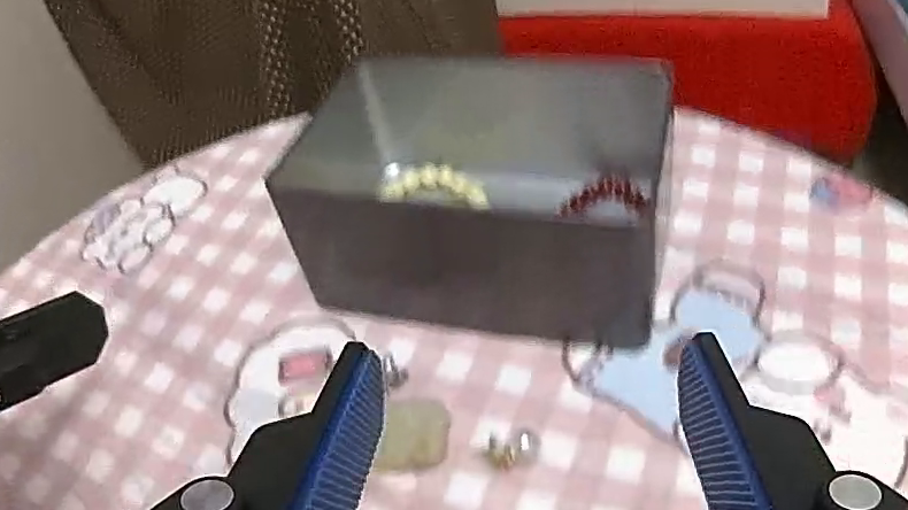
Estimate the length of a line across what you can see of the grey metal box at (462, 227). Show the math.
Real size ≈ 11.9 cm
Opposite edges: (453, 328), (478, 55)
Size in the image = √((478 − 453)² + (328 − 55)²) = 274 px
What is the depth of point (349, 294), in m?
0.29
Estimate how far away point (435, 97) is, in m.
0.33
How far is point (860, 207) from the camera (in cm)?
30.8
